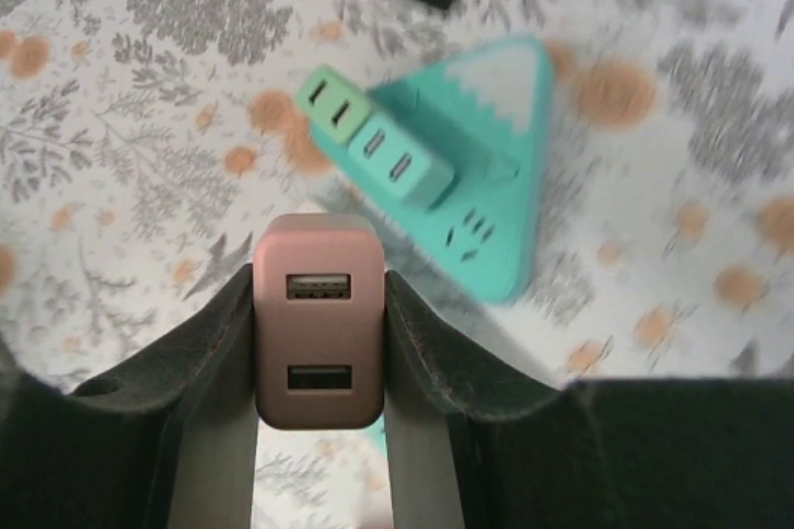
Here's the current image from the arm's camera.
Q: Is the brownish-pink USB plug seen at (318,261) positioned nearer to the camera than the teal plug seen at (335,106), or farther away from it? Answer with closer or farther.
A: closer
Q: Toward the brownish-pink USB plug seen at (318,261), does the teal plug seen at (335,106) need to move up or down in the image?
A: down
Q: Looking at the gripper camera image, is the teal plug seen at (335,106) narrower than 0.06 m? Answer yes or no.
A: yes
